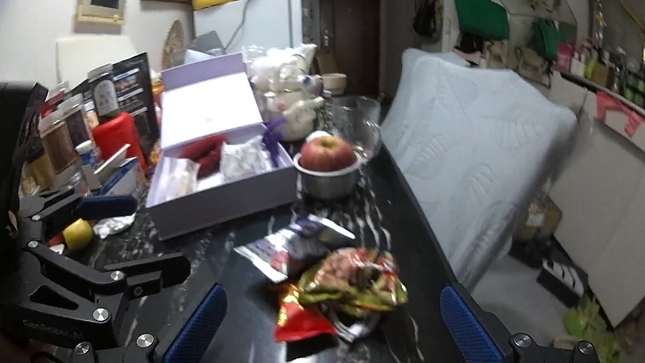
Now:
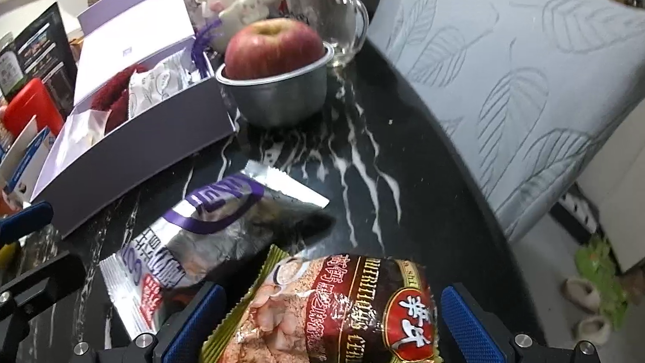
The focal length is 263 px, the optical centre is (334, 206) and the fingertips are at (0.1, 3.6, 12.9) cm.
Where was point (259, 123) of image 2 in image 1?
[314, 196]
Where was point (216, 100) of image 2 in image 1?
[293, 179]
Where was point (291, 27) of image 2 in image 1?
[340, 144]
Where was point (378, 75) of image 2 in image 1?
[386, 173]
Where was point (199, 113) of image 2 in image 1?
[281, 185]
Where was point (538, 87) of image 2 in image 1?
[487, 176]
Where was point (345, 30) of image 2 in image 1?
[368, 141]
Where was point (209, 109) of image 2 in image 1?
[287, 184]
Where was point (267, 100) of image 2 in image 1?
[323, 184]
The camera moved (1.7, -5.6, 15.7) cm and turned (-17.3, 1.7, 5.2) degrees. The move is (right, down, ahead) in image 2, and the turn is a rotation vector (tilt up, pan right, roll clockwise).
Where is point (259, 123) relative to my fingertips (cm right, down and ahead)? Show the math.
Match in image 1: (314, 196)
Lens distortion: too large to triangulate
Estimated depth ≈ 20.4 cm
Right of the camera ≈ -6.2 cm
Down from the camera ≈ -6.8 cm
From the fingertips = (right, down, depth) - fingertips = (-6.2, -6.8, 20.4) - (0.1, 3.6, 12.9) = (-6.3, -10.4, 7.5) cm
Between the fingers? no
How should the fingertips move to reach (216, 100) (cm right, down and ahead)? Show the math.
Match in image 1: (293, 179)
Lens distortion: too large to triangulate
Estimated depth ≈ 18.6 cm
Right of the camera ≈ -9.6 cm
Down from the camera ≈ -8.6 cm
From the fingertips = (right, down, depth) - fingertips = (-9.6, -8.6, 18.6) - (0.1, 3.6, 12.9) = (-9.7, -12.2, 5.7) cm
Between the fingers? no
